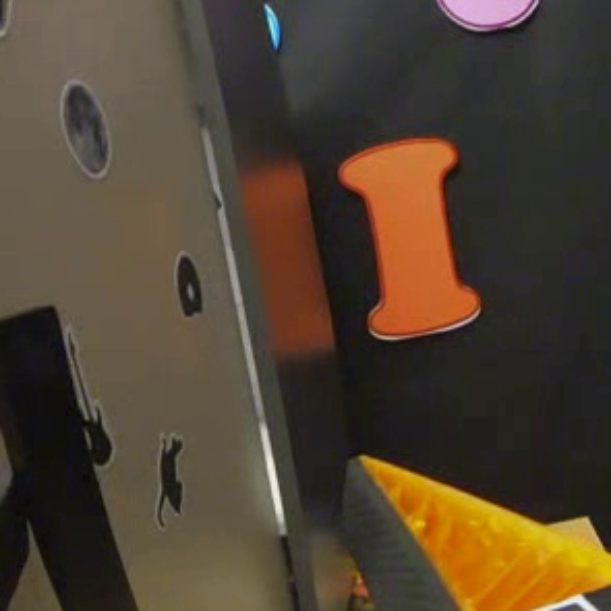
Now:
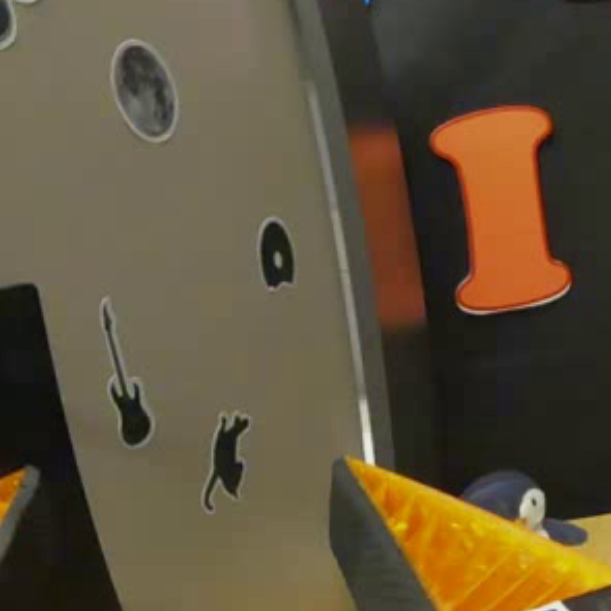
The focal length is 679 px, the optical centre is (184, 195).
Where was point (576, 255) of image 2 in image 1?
[484, 281]
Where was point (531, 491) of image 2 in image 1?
hidden
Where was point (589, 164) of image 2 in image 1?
[494, 193]
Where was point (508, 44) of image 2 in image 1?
[415, 78]
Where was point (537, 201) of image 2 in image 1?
[445, 230]
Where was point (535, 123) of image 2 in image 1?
[441, 154]
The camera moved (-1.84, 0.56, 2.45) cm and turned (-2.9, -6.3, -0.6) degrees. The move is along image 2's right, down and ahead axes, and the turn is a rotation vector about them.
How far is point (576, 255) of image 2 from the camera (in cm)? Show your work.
Match in image 1: (484, 281)
Lens distortion: too large to triangulate
Depth: about 82.4 cm
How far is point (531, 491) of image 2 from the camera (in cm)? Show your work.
Match in image 1: hidden, so can't triangulate
Depth: about 61.4 cm
